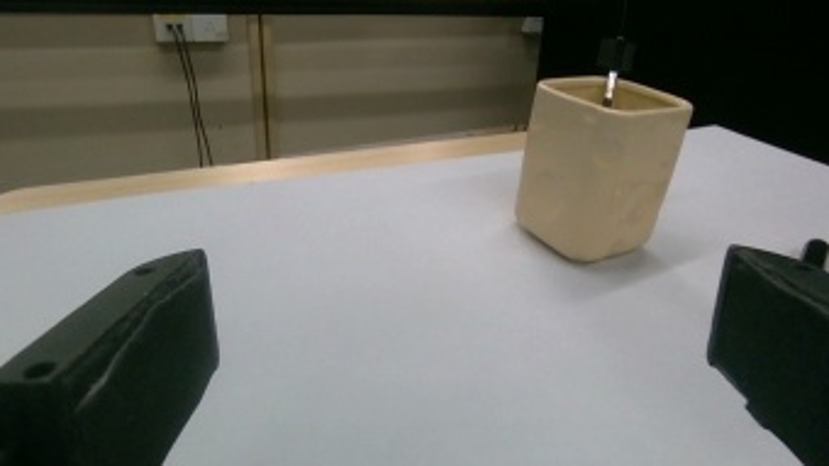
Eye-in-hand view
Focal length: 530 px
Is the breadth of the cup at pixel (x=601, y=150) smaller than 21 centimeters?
yes
